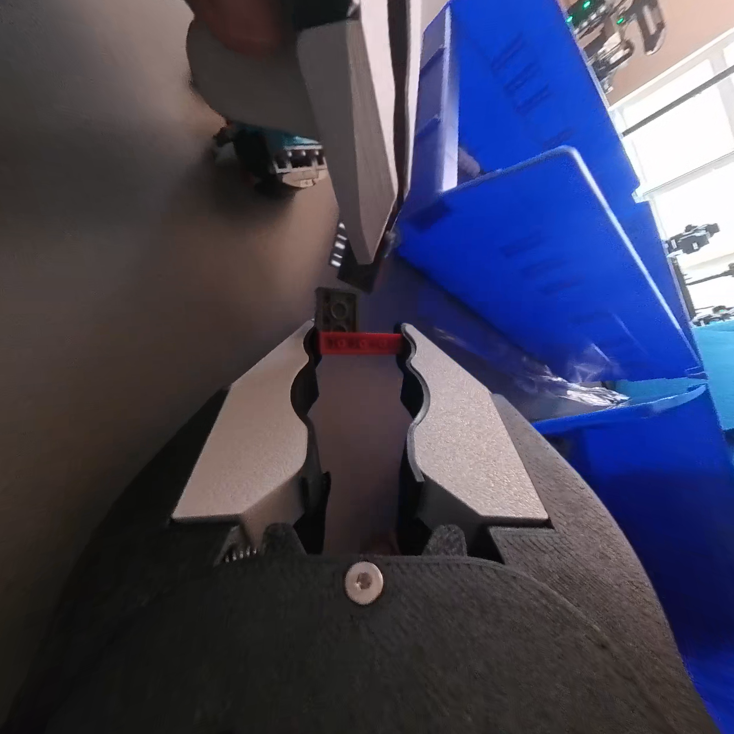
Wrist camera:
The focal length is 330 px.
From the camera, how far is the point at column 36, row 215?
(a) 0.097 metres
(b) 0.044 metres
a
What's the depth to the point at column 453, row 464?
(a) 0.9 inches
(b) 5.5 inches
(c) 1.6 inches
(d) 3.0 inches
d
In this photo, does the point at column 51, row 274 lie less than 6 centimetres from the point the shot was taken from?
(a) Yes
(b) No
b
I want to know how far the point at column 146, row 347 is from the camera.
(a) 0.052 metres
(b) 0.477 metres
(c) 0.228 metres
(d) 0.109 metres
d
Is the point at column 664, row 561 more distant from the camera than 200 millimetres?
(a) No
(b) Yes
b
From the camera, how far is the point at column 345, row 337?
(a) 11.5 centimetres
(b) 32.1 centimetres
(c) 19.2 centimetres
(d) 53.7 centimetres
a
